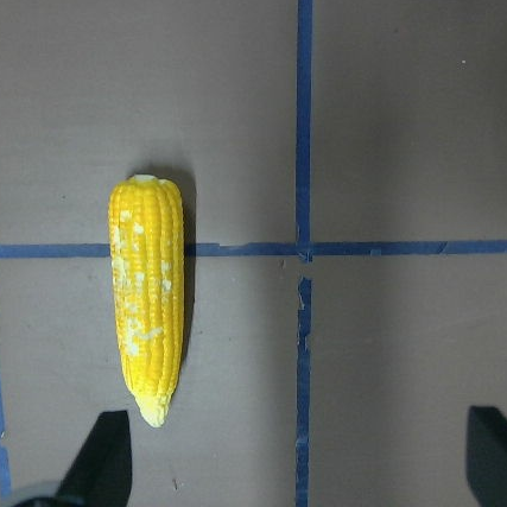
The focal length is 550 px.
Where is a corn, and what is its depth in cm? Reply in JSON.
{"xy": [144, 203], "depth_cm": 33.0}
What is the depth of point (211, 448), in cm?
40.1
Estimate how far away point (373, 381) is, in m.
0.39
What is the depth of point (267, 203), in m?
0.37
